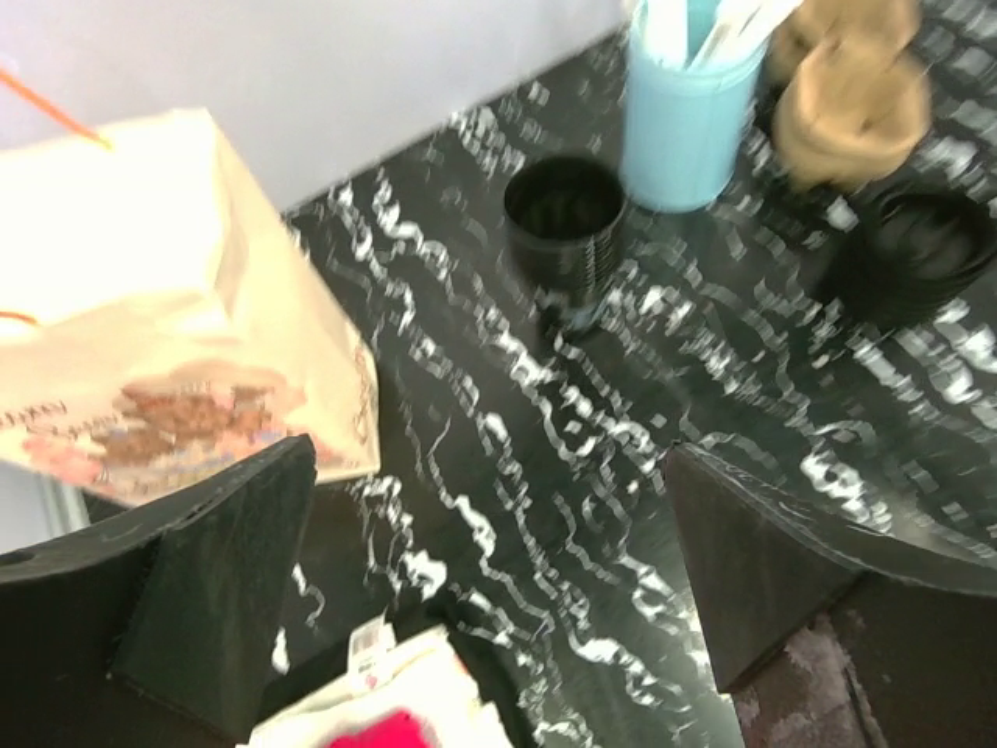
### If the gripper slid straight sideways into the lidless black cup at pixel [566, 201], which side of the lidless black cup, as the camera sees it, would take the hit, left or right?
Left

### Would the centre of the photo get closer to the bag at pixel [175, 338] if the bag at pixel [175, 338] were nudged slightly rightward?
Yes

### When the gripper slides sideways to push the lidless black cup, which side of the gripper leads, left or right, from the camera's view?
Right

